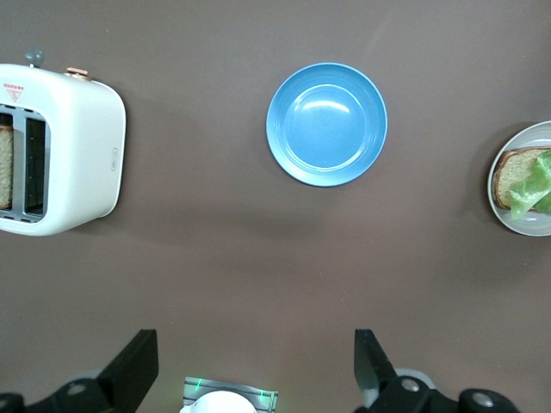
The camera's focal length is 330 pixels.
Could you tell me the side and height adjustment to line the gripper up with the white toaster located at (62,120)?
=> Left by 267 mm and up by 154 mm.
Along the tool's pointing axis, how far past the tip is the white toaster located at (62,120)?
=> 274 mm.
